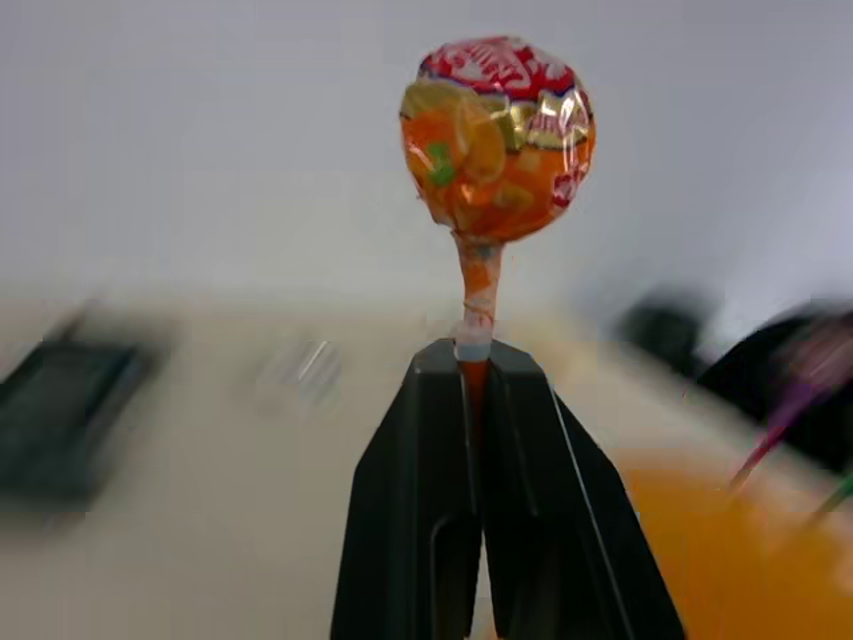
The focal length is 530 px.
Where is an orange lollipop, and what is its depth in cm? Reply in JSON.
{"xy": [496, 134], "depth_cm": 7.6}
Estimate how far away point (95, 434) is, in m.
0.361
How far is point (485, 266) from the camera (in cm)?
8.6
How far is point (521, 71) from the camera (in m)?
0.080
